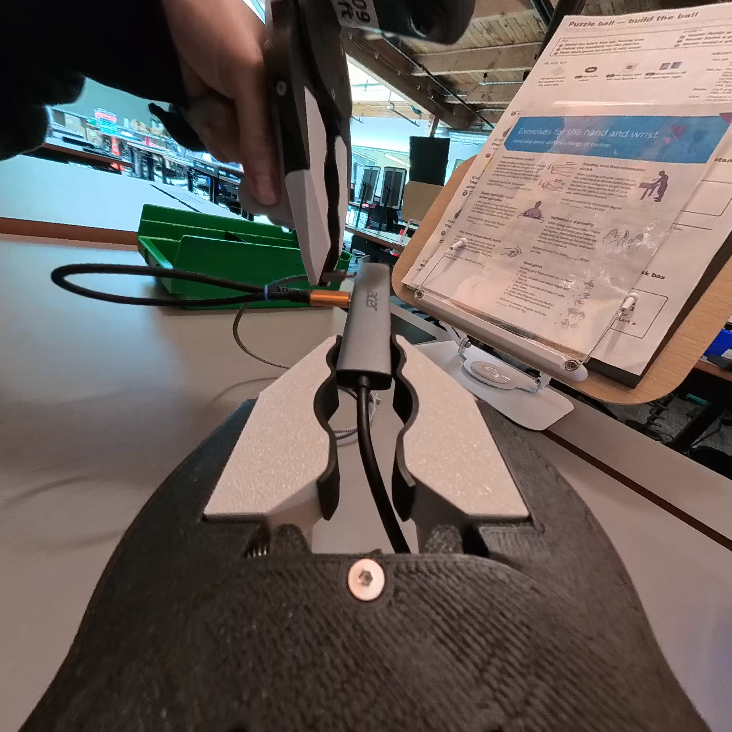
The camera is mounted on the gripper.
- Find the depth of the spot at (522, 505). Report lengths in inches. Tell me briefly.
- Seen from the camera, the spot at (522, 505) lies at a depth of 2.6 inches.
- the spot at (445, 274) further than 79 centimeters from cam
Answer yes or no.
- No
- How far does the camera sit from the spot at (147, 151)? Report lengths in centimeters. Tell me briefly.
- The depth of the spot at (147, 151) is 472.0 centimeters.
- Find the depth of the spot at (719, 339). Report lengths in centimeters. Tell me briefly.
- Measured from the camera, the spot at (719, 339) is 121.2 centimeters away.
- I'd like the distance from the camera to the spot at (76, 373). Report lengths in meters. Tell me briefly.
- From the viewpoint of this photo, the spot at (76, 373) is 0.271 meters away.
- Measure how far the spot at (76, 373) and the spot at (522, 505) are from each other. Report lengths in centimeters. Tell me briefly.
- The distance of the spot at (76, 373) from the spot at (522, 505) is about 35.6 centimeters.
